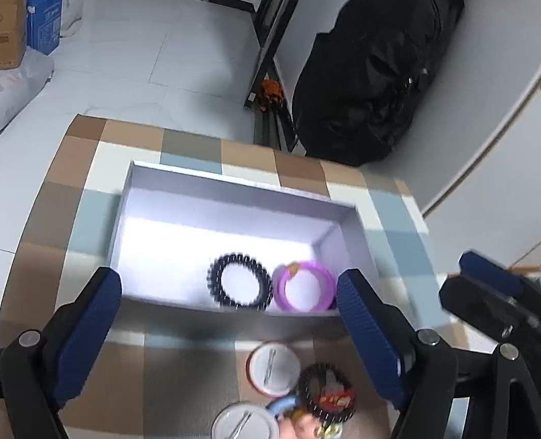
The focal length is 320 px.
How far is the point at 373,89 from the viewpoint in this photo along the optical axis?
479 mm

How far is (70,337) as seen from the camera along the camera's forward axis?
2.59 inches

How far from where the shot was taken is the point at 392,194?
1.332 ft

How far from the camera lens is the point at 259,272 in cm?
25.0

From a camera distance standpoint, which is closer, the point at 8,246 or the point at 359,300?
the point at 359,300

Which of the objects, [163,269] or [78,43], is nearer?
[163,269]

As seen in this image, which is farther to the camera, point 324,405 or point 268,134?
point 268,134

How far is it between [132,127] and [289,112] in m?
0.902

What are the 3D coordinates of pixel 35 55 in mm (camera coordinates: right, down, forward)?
(-782, -552, 739)

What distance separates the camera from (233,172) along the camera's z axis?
12.42 inches

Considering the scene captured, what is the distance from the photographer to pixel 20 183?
0.604m

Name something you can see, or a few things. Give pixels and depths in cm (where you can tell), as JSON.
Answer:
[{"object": "black bead bracelet", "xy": [238, 287]}, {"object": "purple ring bracelet", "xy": [305, 285]}, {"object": "grey open box", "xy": [177, 178], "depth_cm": 20.8}, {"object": "black bag", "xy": [377, 69], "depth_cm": 45.6}]

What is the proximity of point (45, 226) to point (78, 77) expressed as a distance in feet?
3.360

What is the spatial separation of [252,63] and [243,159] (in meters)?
1.325

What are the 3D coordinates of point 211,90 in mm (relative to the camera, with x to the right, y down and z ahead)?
(-223, -507, 1153)

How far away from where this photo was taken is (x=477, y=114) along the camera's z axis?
1.346 feet

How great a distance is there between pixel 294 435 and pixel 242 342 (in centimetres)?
7.9

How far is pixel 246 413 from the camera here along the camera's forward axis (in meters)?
0.177
